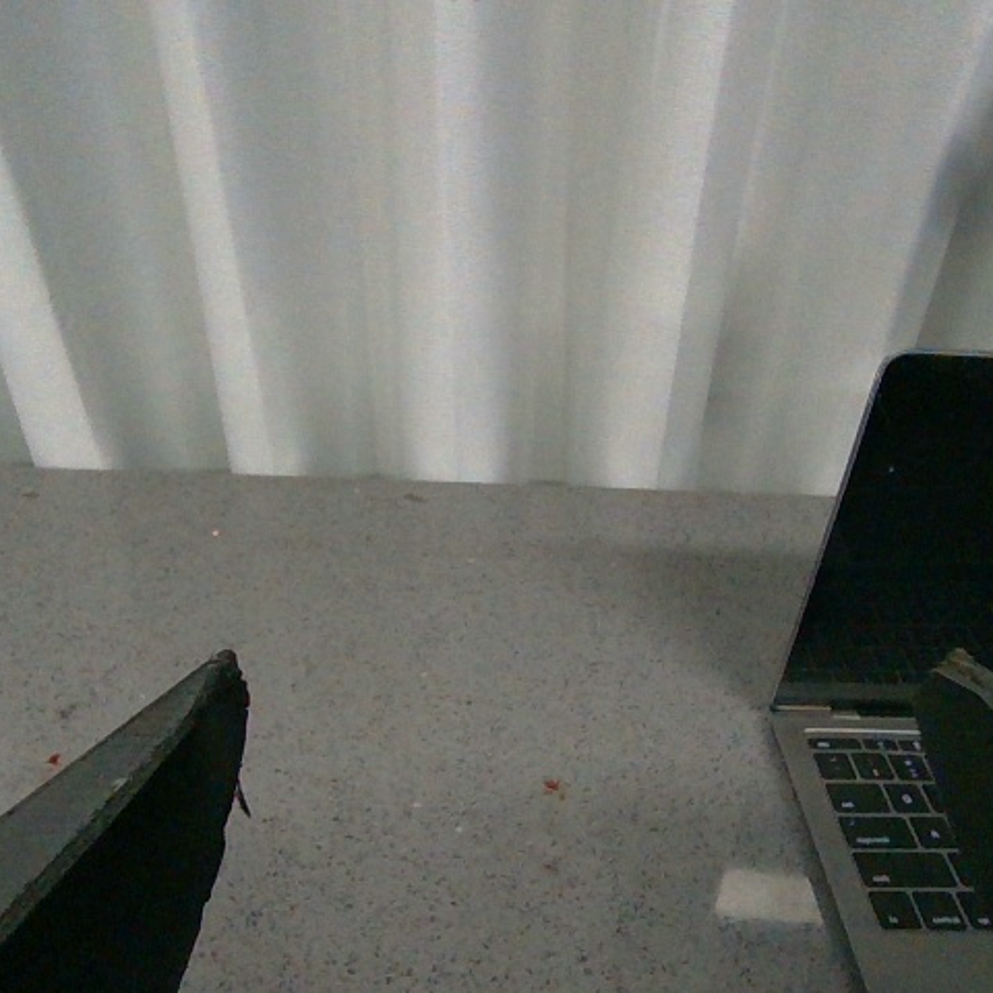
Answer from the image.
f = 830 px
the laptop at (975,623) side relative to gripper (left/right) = right
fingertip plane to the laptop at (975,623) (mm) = 235
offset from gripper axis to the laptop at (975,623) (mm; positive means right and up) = 215, -174
